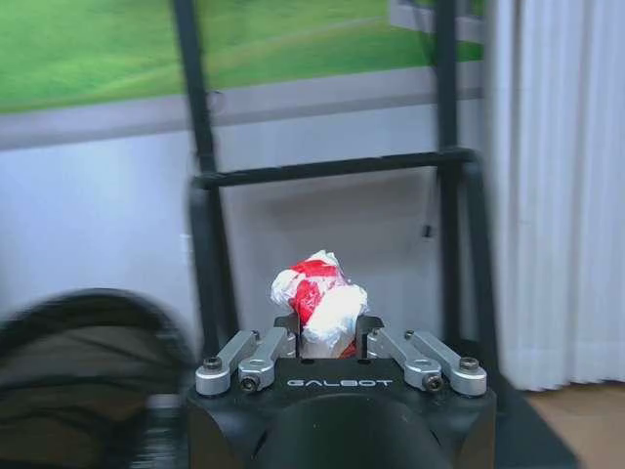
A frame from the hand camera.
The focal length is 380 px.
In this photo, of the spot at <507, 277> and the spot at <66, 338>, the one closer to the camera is the spot at <66, 338>.
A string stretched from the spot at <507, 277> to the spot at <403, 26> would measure 60.0 cm.
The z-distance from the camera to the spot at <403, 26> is 83.9 cm.
